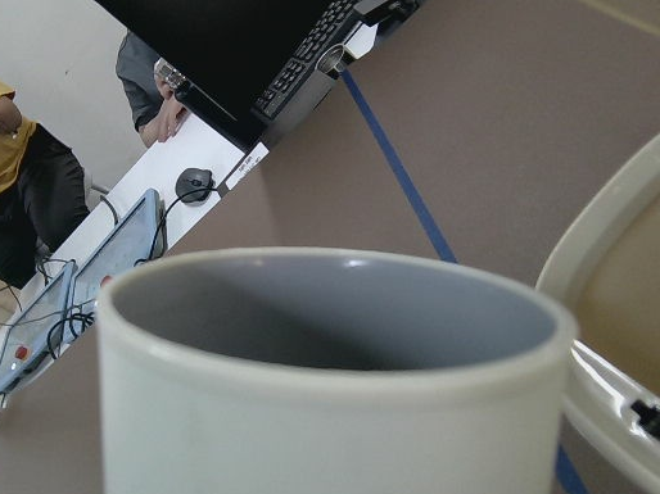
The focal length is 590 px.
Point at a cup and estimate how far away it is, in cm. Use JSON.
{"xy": [316, 400], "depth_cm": 7.5}
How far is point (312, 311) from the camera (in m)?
0.146
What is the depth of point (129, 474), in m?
0.092
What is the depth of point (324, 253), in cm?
14.3
